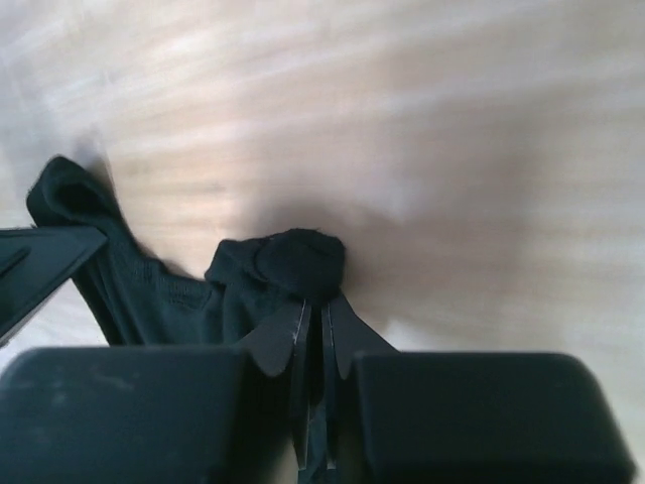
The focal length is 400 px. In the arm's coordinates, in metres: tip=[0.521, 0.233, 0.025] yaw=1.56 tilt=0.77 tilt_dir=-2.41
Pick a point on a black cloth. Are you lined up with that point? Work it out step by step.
Black cloth: at (142, 305)
Going straight down, the gripper lands at: (324, 284)
Offset right in the image ≈ -0.114 m
Offset up in the image ≈ -0.038 m
Image right, in the arm's axes = (cos(yaw), sin(yaw)) = (cos(1.56), sin(1.56)) = (0.011, 1.000)
Image up, in the arm's axes = (-sin(yaw), cos(yaw)) = (-1.000, 0.011)
Move = offset right × image right + offset up × image up = -0.114 × (0.011, 1.000) + (-0.038) × (-1.000, 0.011) = (0.037, -0.114) m
Goal = tip + move = (0.521, 0.233) + (0.037, -0.114) = (0.558, 0.119) m
Distance to move = √(0.037² + (-0.114)²) = 0.120 m
Lined up (within 0.02 m)? 0.120 ≥ 0.02, so no
